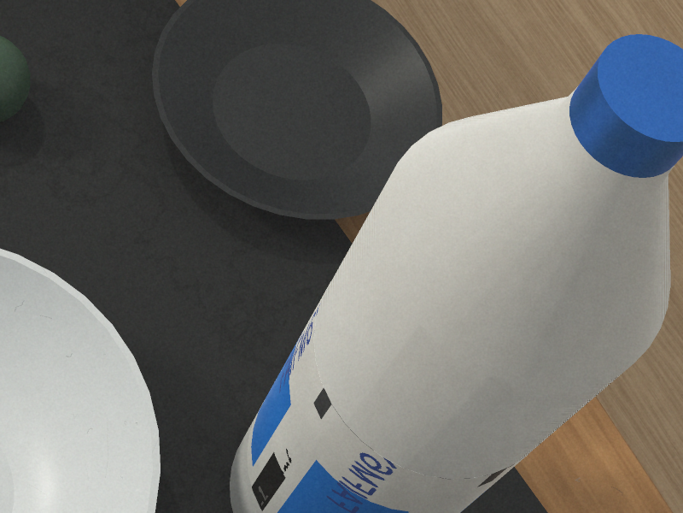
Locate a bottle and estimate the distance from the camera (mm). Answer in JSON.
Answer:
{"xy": [480, 300], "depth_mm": 329}

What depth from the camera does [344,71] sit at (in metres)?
0.664

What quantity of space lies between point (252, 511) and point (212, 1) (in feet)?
0.873

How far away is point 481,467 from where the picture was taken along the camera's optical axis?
0.398 meters

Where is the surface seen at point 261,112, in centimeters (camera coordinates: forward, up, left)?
(63.8, 7.2, 4.0)

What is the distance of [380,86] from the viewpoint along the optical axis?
2.164 feet

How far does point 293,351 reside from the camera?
0.458 meters

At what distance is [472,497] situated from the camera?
440mm

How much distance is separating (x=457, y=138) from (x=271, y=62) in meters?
0.322

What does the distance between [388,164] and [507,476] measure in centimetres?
16.3

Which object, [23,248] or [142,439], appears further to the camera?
[23,248]

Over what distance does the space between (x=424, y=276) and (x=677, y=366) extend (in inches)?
46.16

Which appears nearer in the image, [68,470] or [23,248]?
[68,470]

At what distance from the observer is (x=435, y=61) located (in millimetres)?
1563

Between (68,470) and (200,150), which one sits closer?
(68,470)

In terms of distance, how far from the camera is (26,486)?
0.521 metres

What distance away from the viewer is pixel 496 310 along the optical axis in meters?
0.329

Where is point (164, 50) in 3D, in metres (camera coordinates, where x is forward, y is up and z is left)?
(0.619, 0.100, 0.086)
